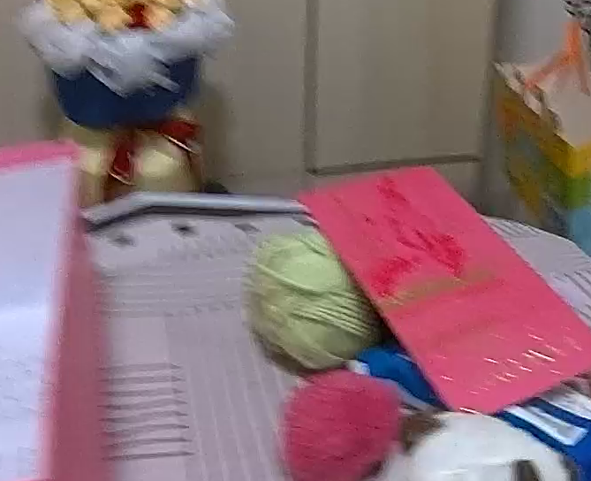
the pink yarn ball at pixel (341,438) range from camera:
27.3 cm
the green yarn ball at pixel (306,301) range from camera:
33.8 cm
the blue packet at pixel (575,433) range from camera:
25.4 cm
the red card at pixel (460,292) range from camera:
31.1 cm
